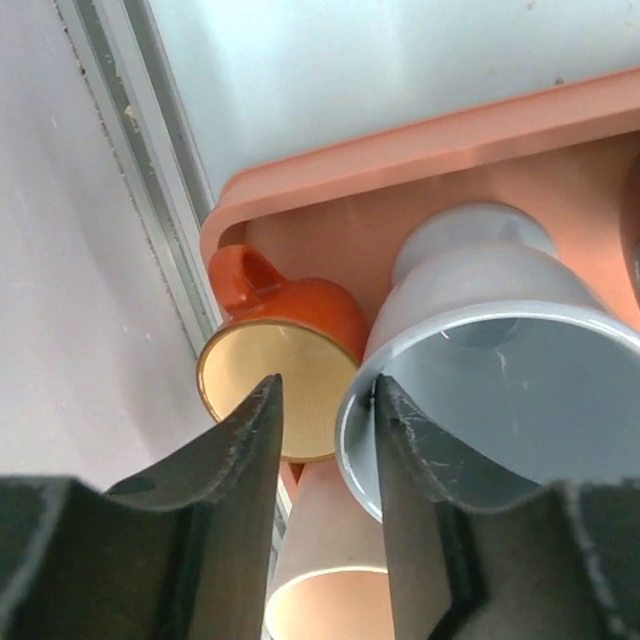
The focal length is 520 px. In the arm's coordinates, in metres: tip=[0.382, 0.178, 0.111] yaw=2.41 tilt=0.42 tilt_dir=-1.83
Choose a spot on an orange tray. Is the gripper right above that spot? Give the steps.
Orange tray: pixel (328, 212)
Where the gripper would land: (345, 338)
Error right in the image ~ -0.016 m
Error up in the image ~ 0.026 m
Image right, in the arm's axes = (cos(yaw), sin(yaw)) = (cos(2.41), sin(2.41)) = (-0.744, 0.668)
Image up, in the arm's axes = (-sin(yaw), cos(yaw)) = (-0.668, -0.744)
Move = error right * image right + error up * image up = -0.016 * (-0.744, 0.668) + 0.026 * (-0.668, -0.744) = (-0.005, -0.030) m
Goal = tip + move = (0.382, 0.178) + (-0.005, -0.030) = (0.377, 0.148) m
Distance to move = sqrt((-0.005)**2 + (-0.030)**2) = 0.030 m
Lined up (within 0.02 m)? 0.030 >= 0.02, so no
